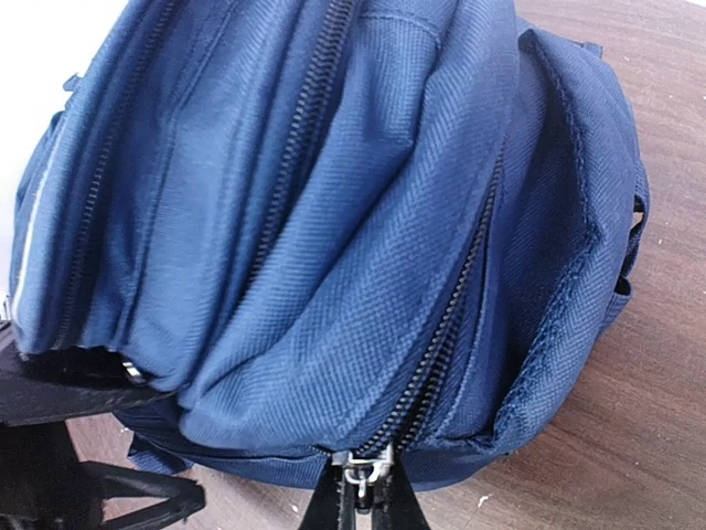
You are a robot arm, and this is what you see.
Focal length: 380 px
For my depth test, please say which of the point at (91, 491) and the point at (415, 331) is the farther object.
Answer:
The point at (91, 491)
camera to the point at (239, 495) longer than camera to the point at (577, 325)?
Answer:
Yes
Let me check the distance from the point at (577, 325) to the point at (91, 491). (Unit: cm) Round it.
Answer:
About 20 cm
what is distance of the point at (491, 70) to the camera
(Unit: cm) Round it.
Answer:
About 6 cm
Could you estimate how far the point at (339, 105) is from the camera? (Unit: cm) Round it.
Answer:
About 7 cm
For the log: distance between the point at (415, 331) and the point at (491, 70)? (Unit: cm) Round it.
Answer:
About 5 cm
